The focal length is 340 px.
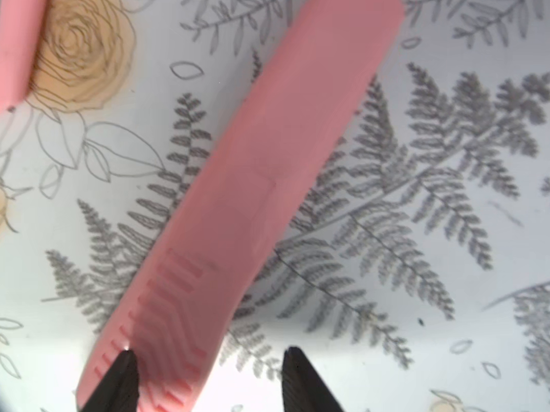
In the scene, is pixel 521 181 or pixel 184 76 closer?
pixel 184 76

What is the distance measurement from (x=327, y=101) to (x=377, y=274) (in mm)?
53

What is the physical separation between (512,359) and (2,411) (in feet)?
0.56

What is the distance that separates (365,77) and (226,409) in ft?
0.35

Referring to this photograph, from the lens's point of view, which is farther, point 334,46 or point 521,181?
point 521,181

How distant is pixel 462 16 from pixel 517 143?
3.7 cm

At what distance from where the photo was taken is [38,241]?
9.9 cm

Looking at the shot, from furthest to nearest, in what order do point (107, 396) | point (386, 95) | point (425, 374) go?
point (425, 374) > point (386, 95) > point (107, 396)

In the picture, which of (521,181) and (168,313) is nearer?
(168,313)

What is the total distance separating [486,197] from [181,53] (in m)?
0.10

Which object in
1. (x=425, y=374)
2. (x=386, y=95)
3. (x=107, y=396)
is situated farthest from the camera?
(x=425, y=374)

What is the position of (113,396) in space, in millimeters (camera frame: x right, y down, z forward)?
(-37, 40, 76)

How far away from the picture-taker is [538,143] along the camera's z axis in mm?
114

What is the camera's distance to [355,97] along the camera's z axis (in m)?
0.10

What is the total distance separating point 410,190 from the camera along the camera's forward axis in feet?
0.37

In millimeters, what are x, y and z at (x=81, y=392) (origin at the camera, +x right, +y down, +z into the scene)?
(-65, 58, 110)

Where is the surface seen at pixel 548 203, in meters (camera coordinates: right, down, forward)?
(0.077, -0.002, 0.118)

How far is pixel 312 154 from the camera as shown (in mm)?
95

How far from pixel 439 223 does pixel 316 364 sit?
5.6 cm

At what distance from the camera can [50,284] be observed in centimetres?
10.3

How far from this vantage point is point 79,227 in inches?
3.93

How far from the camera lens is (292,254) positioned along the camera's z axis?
11.1 cm

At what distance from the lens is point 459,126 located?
109 millimetres
